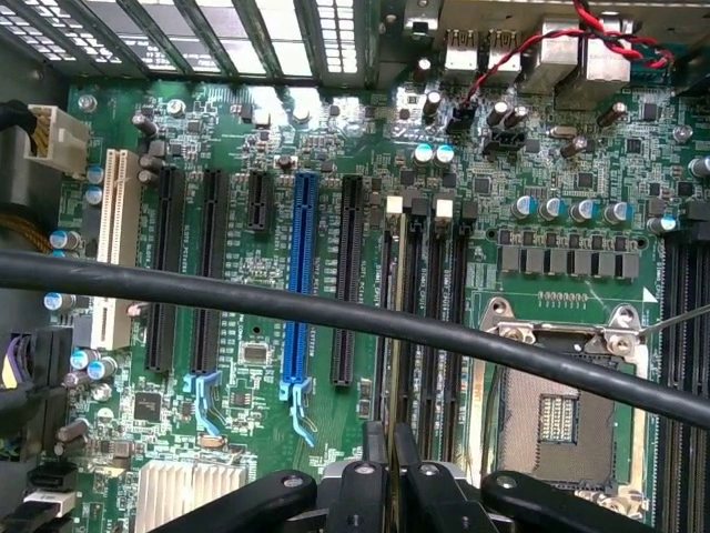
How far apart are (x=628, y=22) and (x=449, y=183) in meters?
0.090

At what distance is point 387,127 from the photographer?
0.200 m

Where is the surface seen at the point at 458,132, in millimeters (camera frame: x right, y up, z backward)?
(48, 63, -198)

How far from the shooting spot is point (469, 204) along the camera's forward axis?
17.9 cm

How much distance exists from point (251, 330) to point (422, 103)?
129mm

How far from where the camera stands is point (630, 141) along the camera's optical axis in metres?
0.195

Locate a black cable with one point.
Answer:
[223,287]

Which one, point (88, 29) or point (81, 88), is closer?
point (88, 29)

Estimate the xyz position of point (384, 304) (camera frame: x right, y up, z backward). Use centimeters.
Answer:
(1.3, -1.5, -19.5)

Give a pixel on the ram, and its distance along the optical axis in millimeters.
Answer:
(395, 383), 193 millimeters

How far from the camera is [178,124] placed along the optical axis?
202 mm

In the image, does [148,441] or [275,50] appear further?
[148,441]

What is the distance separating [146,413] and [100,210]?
9.5cm

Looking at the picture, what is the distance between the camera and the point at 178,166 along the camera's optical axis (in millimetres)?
201

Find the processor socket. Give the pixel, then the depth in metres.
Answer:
(554, 411), 0.191 metres

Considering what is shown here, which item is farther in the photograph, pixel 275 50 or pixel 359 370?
pixel 359 370

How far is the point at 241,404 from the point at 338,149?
12.4cm

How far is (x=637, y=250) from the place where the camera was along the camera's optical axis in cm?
19.3

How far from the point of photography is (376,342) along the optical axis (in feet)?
0.641

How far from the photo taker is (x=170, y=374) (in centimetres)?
19.8
